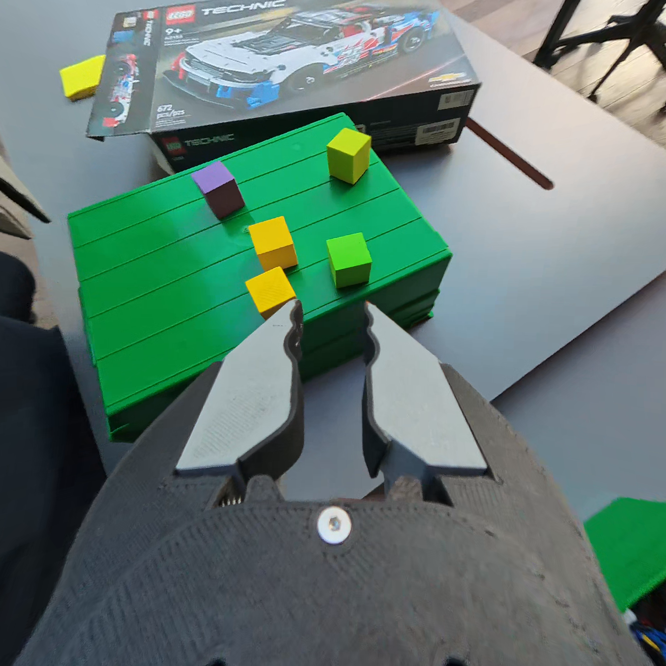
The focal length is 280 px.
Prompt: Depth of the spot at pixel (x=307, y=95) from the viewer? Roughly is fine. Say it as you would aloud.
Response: Thirteen inches

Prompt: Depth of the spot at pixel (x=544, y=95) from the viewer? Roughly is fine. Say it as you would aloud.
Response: Sixteen inches

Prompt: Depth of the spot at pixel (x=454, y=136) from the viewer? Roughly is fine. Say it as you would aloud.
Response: Fifteen inches

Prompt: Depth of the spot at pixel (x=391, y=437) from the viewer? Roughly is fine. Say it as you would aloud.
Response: Three inches

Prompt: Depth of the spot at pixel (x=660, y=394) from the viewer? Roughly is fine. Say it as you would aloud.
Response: Thirteen inches

